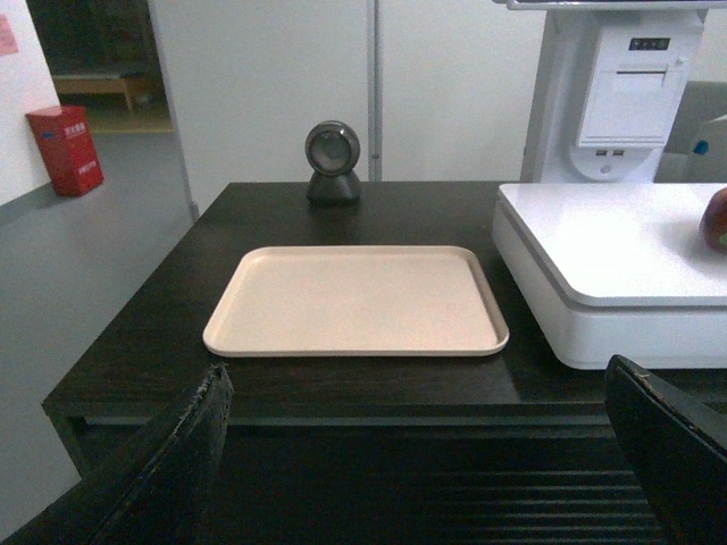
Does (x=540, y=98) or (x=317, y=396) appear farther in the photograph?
(x=540, y=98)

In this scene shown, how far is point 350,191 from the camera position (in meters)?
0.789

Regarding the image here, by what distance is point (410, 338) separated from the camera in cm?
46.2

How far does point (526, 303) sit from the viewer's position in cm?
51.6

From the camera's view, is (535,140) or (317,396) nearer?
(317,396)

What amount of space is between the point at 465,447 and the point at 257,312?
0.856ft

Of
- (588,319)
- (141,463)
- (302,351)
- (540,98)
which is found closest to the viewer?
(141,463)

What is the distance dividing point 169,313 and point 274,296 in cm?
11.6

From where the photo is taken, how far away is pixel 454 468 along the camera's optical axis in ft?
1.341

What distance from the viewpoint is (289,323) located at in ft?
1.611

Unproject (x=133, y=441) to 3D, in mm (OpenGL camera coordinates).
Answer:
(-41, -27, -76)

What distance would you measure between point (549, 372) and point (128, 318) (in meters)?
0.442

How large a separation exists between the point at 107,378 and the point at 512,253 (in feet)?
1.449

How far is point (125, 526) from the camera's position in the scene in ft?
0.214

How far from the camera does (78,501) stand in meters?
0.065

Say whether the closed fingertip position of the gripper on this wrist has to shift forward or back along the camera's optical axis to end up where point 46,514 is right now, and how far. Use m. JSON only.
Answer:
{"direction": "back", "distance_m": 0.037}

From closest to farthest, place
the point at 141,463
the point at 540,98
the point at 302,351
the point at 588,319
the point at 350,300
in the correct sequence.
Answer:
the point at 141,463, the point at 588,319, the point at 302,351, the point at 350,300, the point at 540,98

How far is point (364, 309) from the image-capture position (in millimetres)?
511

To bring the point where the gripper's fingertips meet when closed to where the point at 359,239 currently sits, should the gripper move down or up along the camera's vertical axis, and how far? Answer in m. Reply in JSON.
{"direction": "up", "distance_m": 0.086}

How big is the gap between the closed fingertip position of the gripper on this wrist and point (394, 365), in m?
0.339

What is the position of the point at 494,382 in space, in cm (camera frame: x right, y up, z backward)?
(10.8, -9.0, -41.1)

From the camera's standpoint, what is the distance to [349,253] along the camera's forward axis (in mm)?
629

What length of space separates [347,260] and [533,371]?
11.45 inches

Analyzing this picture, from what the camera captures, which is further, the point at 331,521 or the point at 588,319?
the point at 331,521

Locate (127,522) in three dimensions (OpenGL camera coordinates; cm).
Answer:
(-3.6, -3.5, -6.6)

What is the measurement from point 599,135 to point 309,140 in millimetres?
439

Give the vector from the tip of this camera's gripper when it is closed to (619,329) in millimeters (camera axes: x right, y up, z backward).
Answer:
(194, -17, -276)
